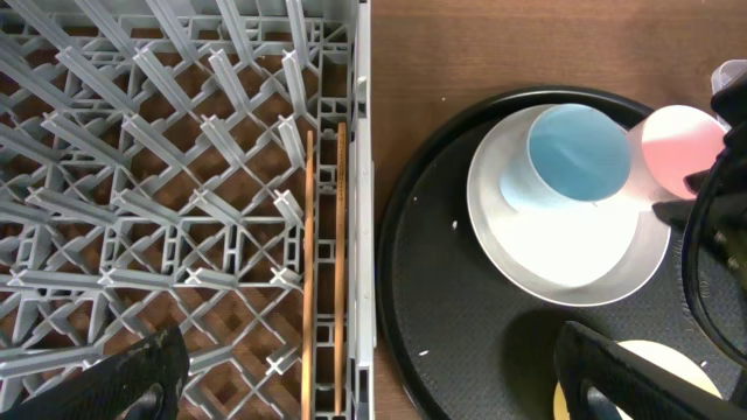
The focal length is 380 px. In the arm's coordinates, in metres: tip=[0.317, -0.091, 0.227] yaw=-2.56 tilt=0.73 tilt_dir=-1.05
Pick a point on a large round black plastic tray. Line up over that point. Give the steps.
Large round black plastic tray: at (470, 331)
Spot straight below the gripper: (359, 328)
Gap right in the picture ≈ 0.097 m
Gap up in the picture ≈ -0.005 m
Picture right, in the arm's axes = (cos(yaw), sin(yaw)) = (cos(-2.56), sin(-2.56)) = (-0.836, -0.549)
Picture up, in the arm's axes = (-sin(yaw), cos(yaw)) = (0.549, -0.836)
Move = gap right × picture right + gap up × picture up = 0.097 × (-0.836, -0.549) + (-0.005) × (0.549, -0.836) = (-0.084, -0.049) m
New position = tip + move = (0.317, -0.091) + (-0.084, -0.049) = (0.233, -0.140) m
Distance to move = √((-0.084)² + (-0.049)²) = 0.097 m
Lined up before moving (within 0.02 m)? 0.097 ≥ 0.02, so no
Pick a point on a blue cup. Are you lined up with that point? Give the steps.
Blue cup: at (566, 173)
Spot straight below the gripper: (359, 328)
Gap right in the picture ≈ 0.157 m
Gap up in the picture ≈ 0.113 m
Picture right, in the arm's axes = (cos(yaw), sin(yaw)) = (cos(-2.56), sin(-2.56)) = (-0.836, -0.549)
Picture up, in the arm's axes = (-sin(yaw), cos(yaw)) = (0.549, -0.836)
Move = gap right × picture right + gap up × picture up = 0.157 × (-0.836, -0.549) + 0.113 × (0.549, -0.836) = (-0.069, -0.181) m
New position = tip + move = (0.317, -0.091) + (-0.069, -0.181) = (0.248, -0.272) m
Distance to move = √((-0.069)² + (-0.181)²) = 0.194 m
Lined up (within 0.02 m)? 0.194 ≥ 0.02, so no
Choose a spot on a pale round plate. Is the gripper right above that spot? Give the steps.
Pale round plate: at (579, 256)
Spot straight below the gripper: (359, 328)
Gap right in the picture ≈ 0.201 m
Gap up in the picture ≈ 0.060 m
Picture right, in the arm's axes = (cos(yaw), sin(yaw)) = (cos(-2.56), sin(-2.56)) = (-0.836, -0.549)
Picture up, in the arm's axes = (-sin(yaw), cos(yaw)) = (0.549, -0.836)
Move = gap right × picture right + gap up × picture up = 0.201 × (-0.836, -0.549) + 0.060 × (0.549, -0.836) = (-0.135, -0.161) m
New position = tip + move = (0.317, -0.091) + (-0.135, -0.161) = (0.182, -0.252) m
Distance to move = √((-0.135)² + (-0.161)²) = 0.210 m
Lined up (within 0.02 m)? 0.210 ≥ 0.02, so no
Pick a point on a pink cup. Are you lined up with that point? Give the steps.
Pink cup: at (675, 140)
Spot straight below the gripper: (359, 328)
Gap right in the picture ≈ 0.234 m
Gap up in the picture ≈ 0.134 m
Picture right, in the arm's axes = (cos(yaw), sin(yaw)) = (cos(-2.56), sin(-2.56)) = (-0.836, -0.549)
Picture up, in the arm's axes = (-sin(yaw), cos(yaw)) = (0.549, -0.836)
Move = gap right × picture right + gap up × picture up = 0.234 × (-0.836, -0.549) + 0.134 × (0.549, -0.836) = (-0.122, -0.240) m
New position = tip + move = (0.317, -0.091) + (-0.122, -0.240) = (0.195, -0.331) m
Distance to move = √((-0.122)² + (-0.240)²) = 0.269 m
Lined up (within 0.02 m)? 0.269 ≥ 0.02, so no
